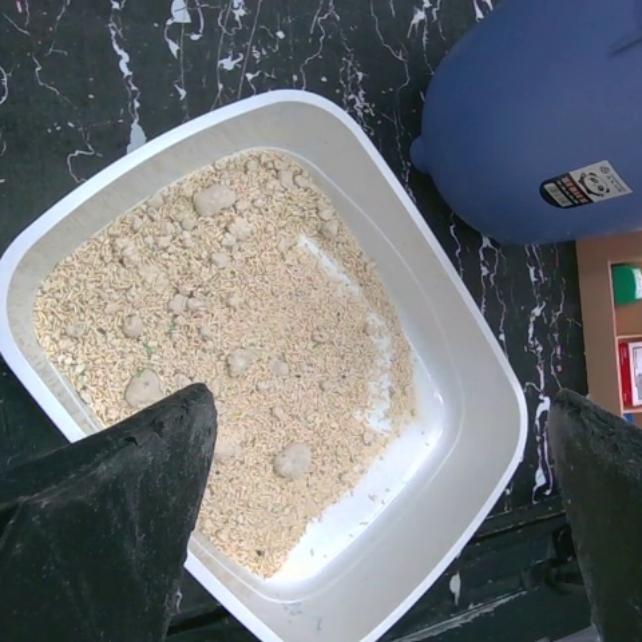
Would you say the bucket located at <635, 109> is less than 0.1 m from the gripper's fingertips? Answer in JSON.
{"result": false}
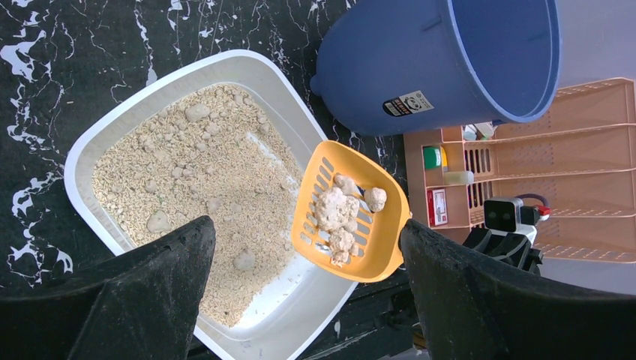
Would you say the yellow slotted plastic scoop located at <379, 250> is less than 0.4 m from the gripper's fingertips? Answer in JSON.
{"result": true}
